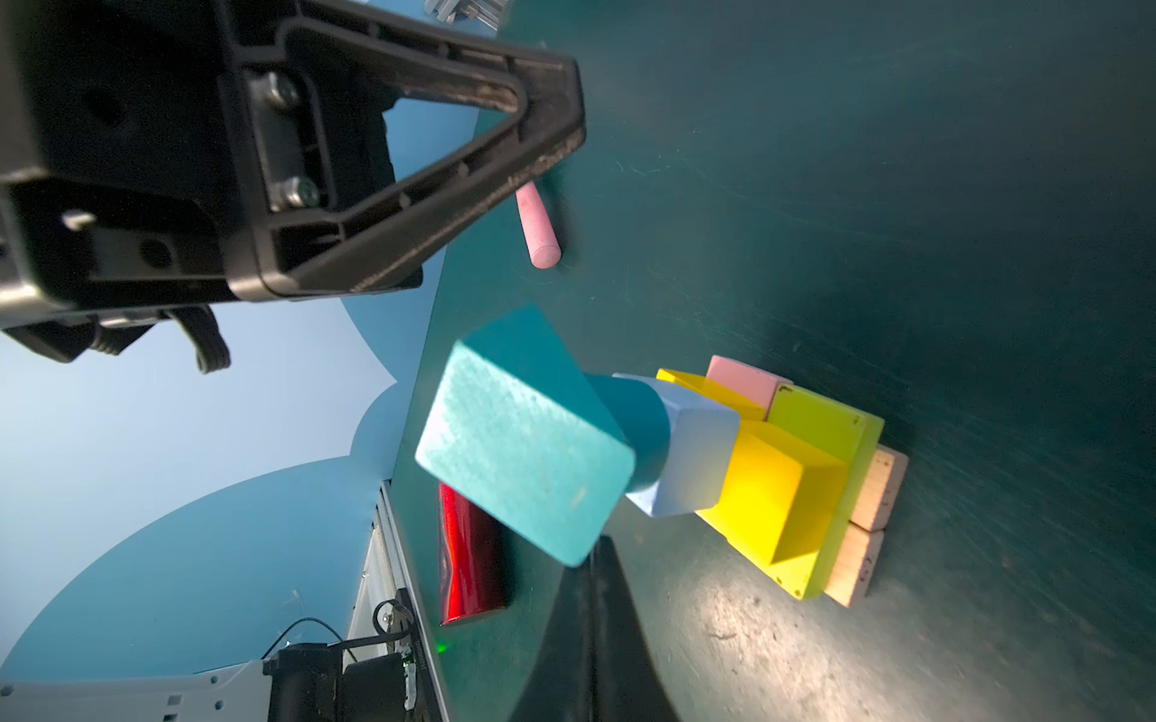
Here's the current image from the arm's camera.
How wide does the teal house block at (524, 440) measure? Report lengths in inches. Answer in a sentence.
Answer: It measures about 1.6 in.
Camera-to-teal house block at (524, 440) range? Report lengths in inches. Tell me briefly.
Answer: 3.1 in.
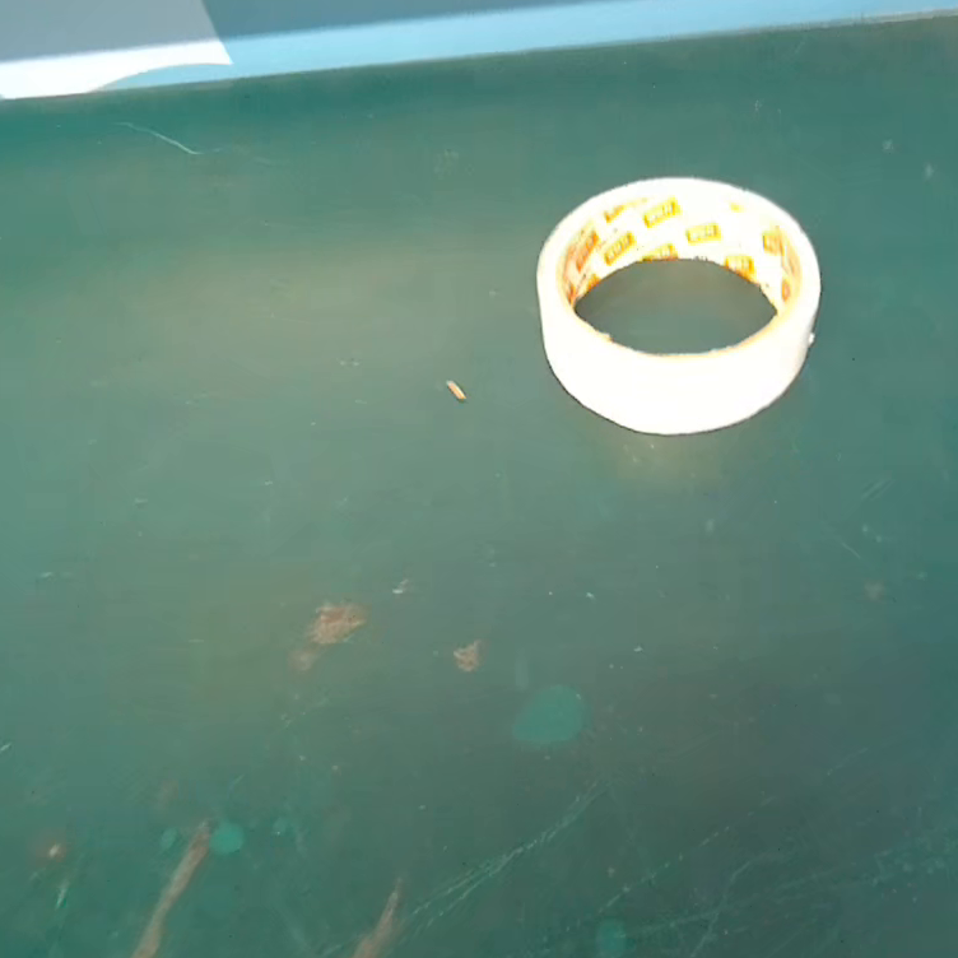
How wide does the tape roll at (661, 218) measure? Report lengths in inches. Answer in a sentence.
Answer: It measures about 3.4 in.
Camera-to-tape roll at (661, 218) range? Report lengths in inches. Tell me briefly.
Answer: 12.3 in.
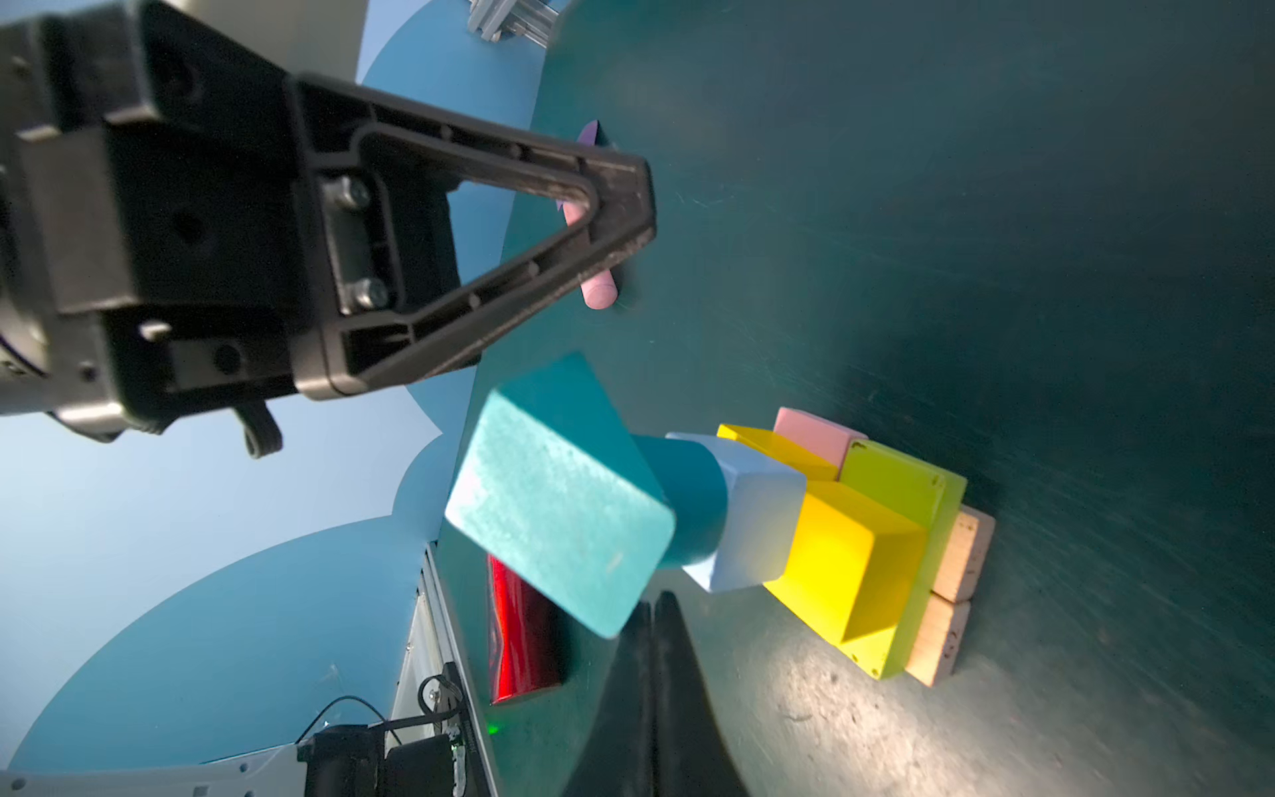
Camera-to-teal house block at (555, 499) range? Report lengths in inches. Tell me briefly.
Answer: 3.1 in.
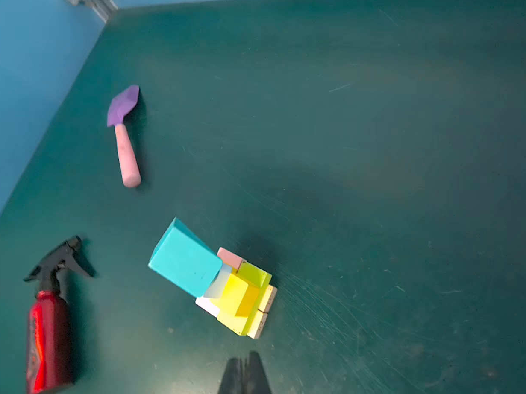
Camera-to-pale-blue cube at (183, 260) range? Report lengths in inches. Tell me briefly.
Answer: 7.6 in.
